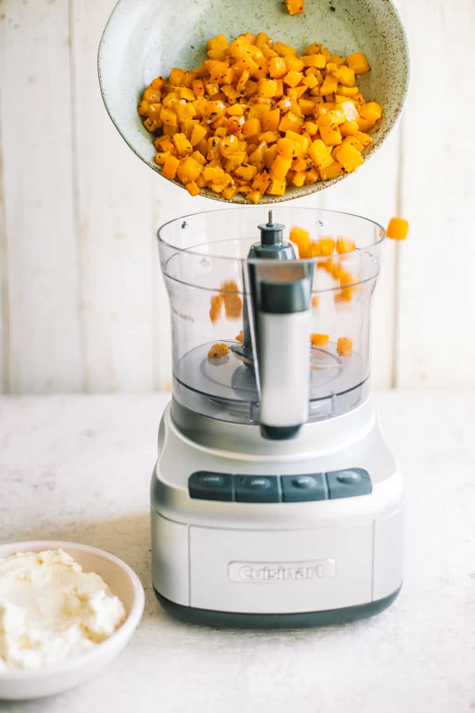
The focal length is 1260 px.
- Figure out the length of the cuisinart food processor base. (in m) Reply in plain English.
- Taking its longest dimension, the cuisinart food processor base measures about 0.296 meters.
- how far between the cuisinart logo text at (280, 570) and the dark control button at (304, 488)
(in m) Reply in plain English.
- The segment joining the cuisinart logo text at (280, 570) and the dark control button at (304, 488) has a length of 0.061 meters.
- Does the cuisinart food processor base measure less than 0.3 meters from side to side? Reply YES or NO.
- YES
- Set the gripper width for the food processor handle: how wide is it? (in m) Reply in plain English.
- The span of the food processor handle from edge to edge is 0.033 meters.
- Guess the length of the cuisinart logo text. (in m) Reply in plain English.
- Lengthwise, the cuisinart logo text comes in at around 0.075 meters.
